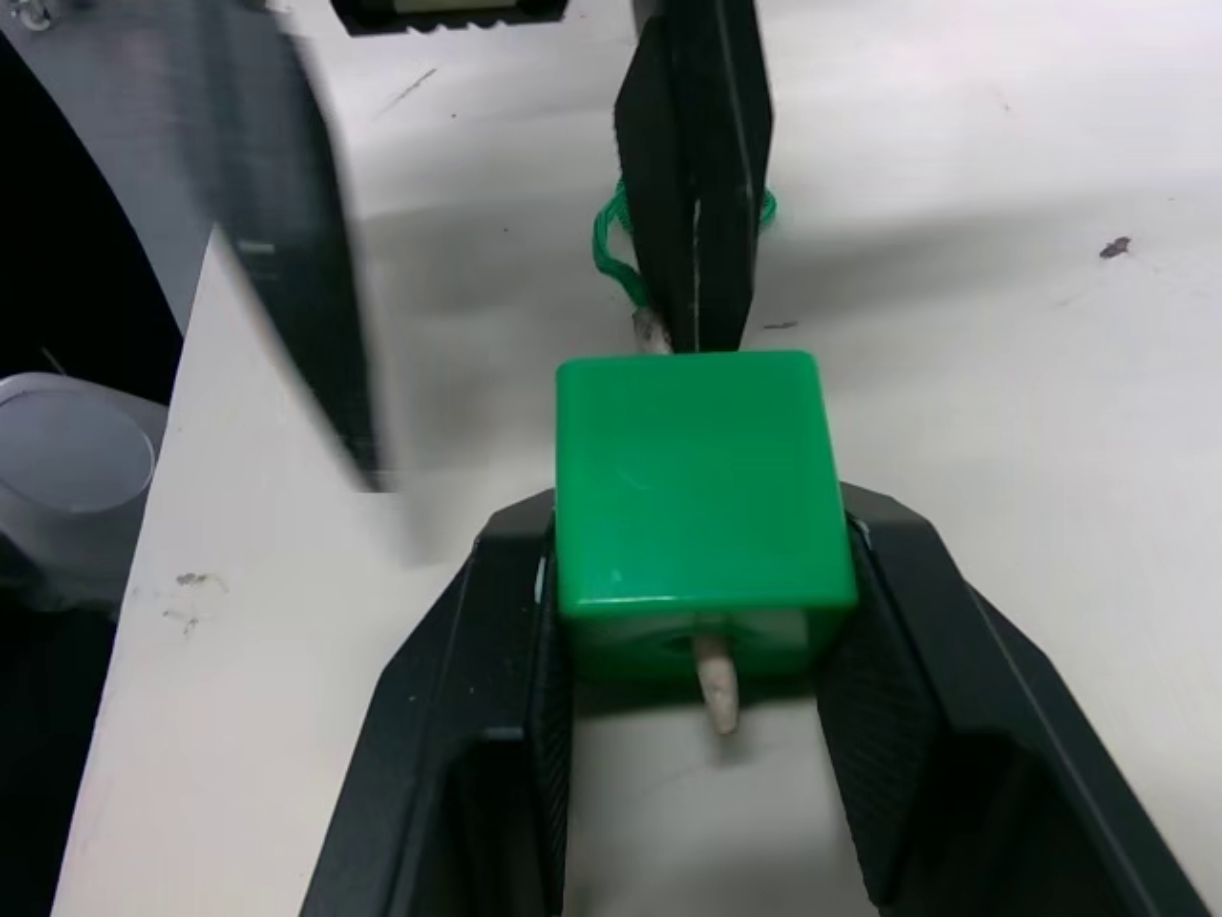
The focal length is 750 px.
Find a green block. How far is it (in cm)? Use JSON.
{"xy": [697, 486], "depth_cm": 7.3}
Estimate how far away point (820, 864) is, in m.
0.078
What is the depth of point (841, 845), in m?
0.078
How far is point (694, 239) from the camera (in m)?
0.089
